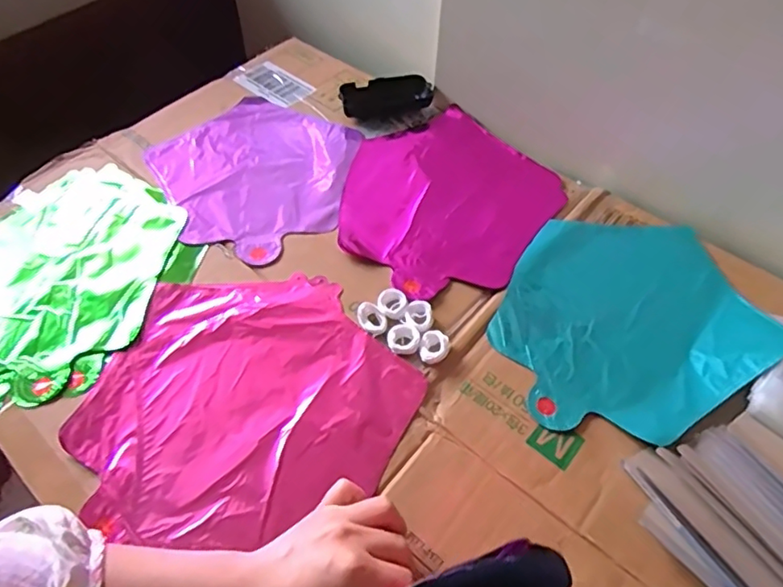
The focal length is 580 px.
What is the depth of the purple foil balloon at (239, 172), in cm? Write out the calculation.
Edge pixels: (181, 233), (361, 140)
Actual span ≈ 22.6 cm
Apparent span = √((361 − 181)² + (233 − 140)²) = 203 px
Distance from the camera = focal length × actual span / apparent span = 580 × 22.6 / 203 = 64.6 cm
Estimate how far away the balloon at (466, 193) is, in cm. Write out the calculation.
Edge pixels: (358, 147), (519, 259)
Actual span ≈ 20.8 cm
Apparent span = √((519 − 358)² + (259 − 147)²) = 196 px
Distance from the camera = focal length × actual span / apparent span = 580 × 20.8 / 196 = 61.6 cm
